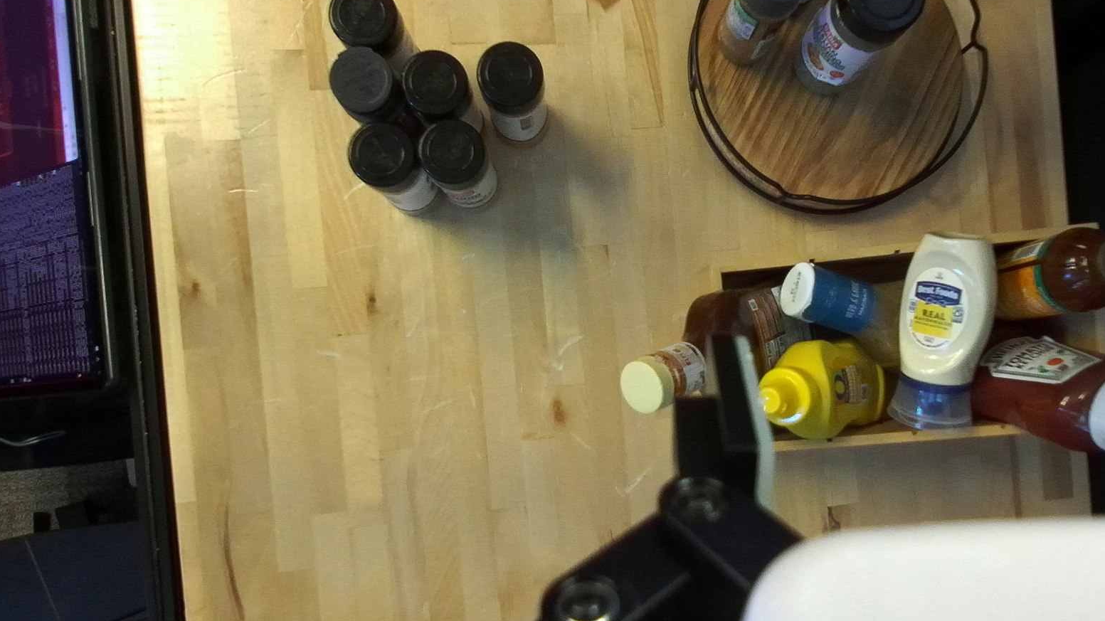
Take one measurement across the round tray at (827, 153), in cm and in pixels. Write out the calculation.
Physical size ≈ 25.4 cm
Opposite edges: (691, 96), (983, 96)
Size in the image = 983 − 691 = 292 px
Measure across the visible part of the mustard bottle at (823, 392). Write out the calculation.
Physical size ≈ 7.1 cm
Opposite edges: (810, 340), (834, 436)
Size in the image = √((834 − 810)² + (436 − 340)²) = 99 px
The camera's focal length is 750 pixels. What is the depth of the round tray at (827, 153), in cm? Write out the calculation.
Distance from the camera = focal length × physical size ÷ size in the image = 750 × 25.4 ÷ 292 = 65.2 cm
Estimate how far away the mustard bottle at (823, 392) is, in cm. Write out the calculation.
Distance from the camera = focal length × physical size ÷ size in the image = 750 × 7.1 ÷ 99 = 53.8 cm
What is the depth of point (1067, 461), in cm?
66.2
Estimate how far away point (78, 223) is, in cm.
56.9
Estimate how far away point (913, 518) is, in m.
0.649
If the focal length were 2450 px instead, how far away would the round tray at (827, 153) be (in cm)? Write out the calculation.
Distance from the camera = focal length × physical size ÷ size in the image = 2450 × 25.4 ÷ 292 = 213.1 cm
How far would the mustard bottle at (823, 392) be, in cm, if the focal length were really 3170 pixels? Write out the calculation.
Distance from the camera = focal length × physical size ÷ size in the image = 3170 × 7.1 ÷ 99 = 227.3 cm
